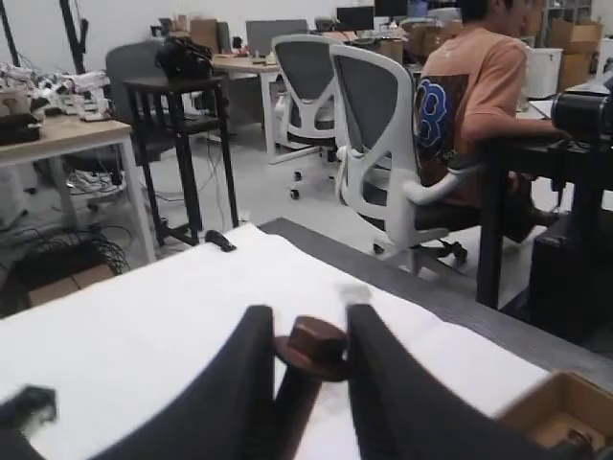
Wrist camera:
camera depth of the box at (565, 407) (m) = 0.44
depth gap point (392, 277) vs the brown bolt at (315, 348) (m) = 0.59
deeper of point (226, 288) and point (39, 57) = point (39, 57)
